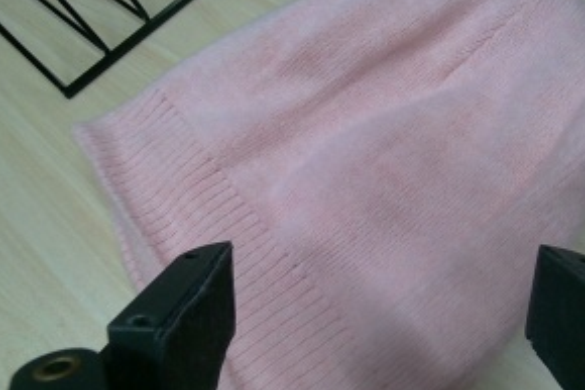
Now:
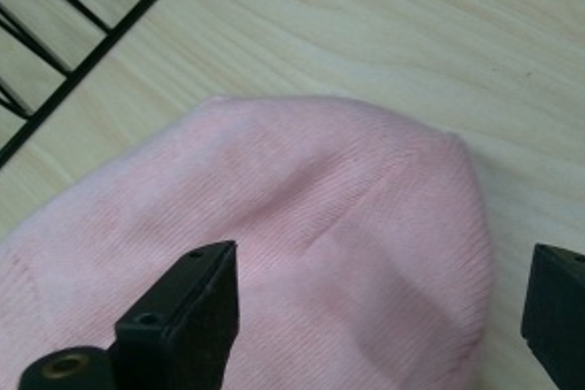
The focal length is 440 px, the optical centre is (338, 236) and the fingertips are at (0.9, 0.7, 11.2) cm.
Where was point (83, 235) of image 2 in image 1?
[239, 68]
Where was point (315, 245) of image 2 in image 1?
[454, 74]
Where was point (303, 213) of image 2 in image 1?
[444, 47]
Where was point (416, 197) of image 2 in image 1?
[547, 25]
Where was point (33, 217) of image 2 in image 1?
[184, 60]
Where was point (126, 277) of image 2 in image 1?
[276, 106]
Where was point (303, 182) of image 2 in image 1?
[448, 18]
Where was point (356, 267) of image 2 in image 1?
[488, 90]
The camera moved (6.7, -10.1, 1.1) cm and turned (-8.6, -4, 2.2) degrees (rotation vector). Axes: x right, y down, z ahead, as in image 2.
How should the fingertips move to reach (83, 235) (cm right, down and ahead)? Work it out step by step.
In image 1: (239, 68)
Lens distortion: small
Without the rotation = (239, 68) rotated by (8.6, 4, -2.2) degrees = (257, -6)
Disparity in y = -6 - 235 = -241 px
Pixels from centre = -6 - 236 = -242 px
Depth = (focal length * move down - pixels from centre * move ahead) / disparity = (440 * (-10.1) - (-242) * 1.1) / (-241) = (-4444 - (-266.2)) / (-241) = -4177.8 / (-241) = 17.3 cm
Right of the camera = (x - centre x) * depth / focal length = (83 - 338) * 17.3 / 440 = -10.0 cm
Down from the camera = (y - centre y) * depth / focal length = (235 - 236) * 17.3 / 440 = 0.0 cm
From the fingertips = (right, down, depth) - fingertips = (-10.0, 0.0, 17.3) - (0.9, 0.7, 11.2) = (-10.9, -0.7, 6.1) cm
Between the fingers? no
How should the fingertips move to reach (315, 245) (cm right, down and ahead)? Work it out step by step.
In image 1: (454, 74)
Lens distortion: small
Without the rotation = (454, 74) rotated by (8.6, 4, -2.2) degrees = (489, -16)
Disparity in y = -16 - 245 = -261 px
Pixels from centre = -16 - 236 = -252 px
Depth = (focal length * move down - pixels from centre * move ahead) / disparity = (440 * (-10.1) - (-252) * 1.1) / (-261) = (-4444 - (-277.2)) / (-261) = -4166.8 / (-261) = 16.0 cm
Right of the camera = (x - centre x) * depth / focal length = (315 - 338) * 16.0 / 440 = -0.8 cm
Down from the camera = (y - centre y) * depth / focal length = (245 - 236) * 16.0 / 440 = 0.3 cm
From the fingertips = (right, down, depth) - fingertips = (-0.8, 0.3, 16.0) - (0.9, 0.7, 11.2) = (-1.7, -0.4, 4.8) cm
Between the fingers? no
